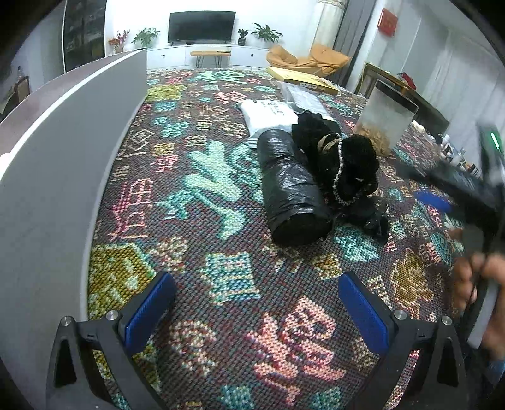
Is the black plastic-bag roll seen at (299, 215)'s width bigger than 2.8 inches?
No.
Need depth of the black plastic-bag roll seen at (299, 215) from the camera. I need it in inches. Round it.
4 inches.
